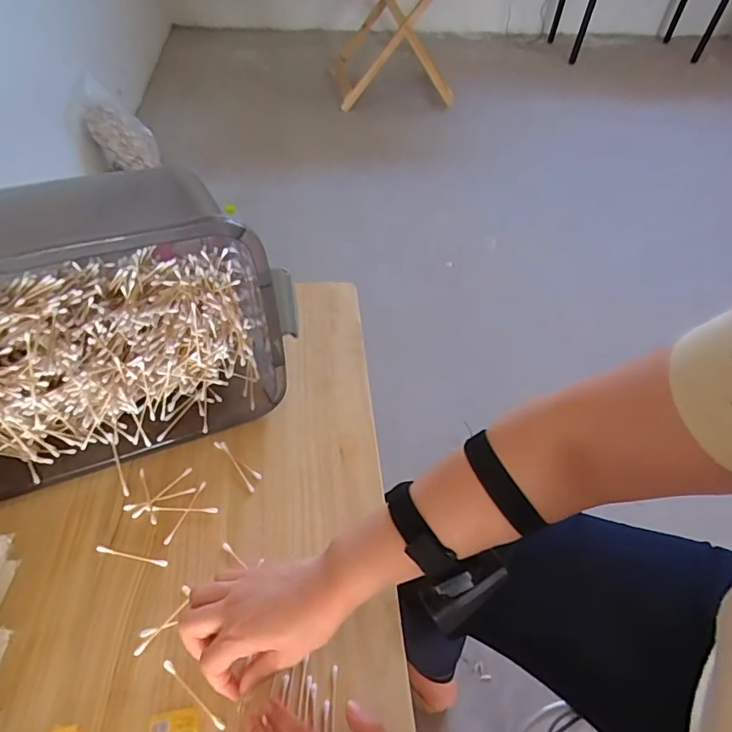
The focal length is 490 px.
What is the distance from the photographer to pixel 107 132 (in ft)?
5.762

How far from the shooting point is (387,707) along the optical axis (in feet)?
1.333

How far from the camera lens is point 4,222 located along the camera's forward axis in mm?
515

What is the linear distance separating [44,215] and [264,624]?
0.479m

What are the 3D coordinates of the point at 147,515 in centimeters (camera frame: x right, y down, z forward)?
(-22.0, 15.0, 49.5)

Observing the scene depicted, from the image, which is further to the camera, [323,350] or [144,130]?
[144,130]

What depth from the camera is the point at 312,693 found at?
1.339 ft

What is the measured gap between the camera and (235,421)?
22.35 inches

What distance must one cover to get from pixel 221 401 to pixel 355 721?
0.344 m

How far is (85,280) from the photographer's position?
551mm

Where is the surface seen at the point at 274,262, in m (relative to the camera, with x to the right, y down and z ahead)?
(-0.535, -0.607, 2.865)

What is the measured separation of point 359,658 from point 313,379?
316 mm

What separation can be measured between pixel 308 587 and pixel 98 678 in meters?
0.207

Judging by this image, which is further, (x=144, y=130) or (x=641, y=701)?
(x=144, y=130)

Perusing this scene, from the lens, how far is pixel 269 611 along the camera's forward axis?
371mm

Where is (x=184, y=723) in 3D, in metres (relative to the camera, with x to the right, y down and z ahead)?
(-0.145, 0.286, 0.393)

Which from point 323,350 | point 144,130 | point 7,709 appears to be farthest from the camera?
point 144,130

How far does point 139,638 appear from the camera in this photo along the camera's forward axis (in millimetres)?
427

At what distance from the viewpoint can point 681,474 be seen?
11.23 inches

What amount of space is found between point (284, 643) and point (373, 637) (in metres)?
0.099

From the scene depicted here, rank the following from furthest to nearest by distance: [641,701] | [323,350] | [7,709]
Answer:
[323,350]
[641,701]
[7,709]

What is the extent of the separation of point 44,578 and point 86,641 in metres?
0.075
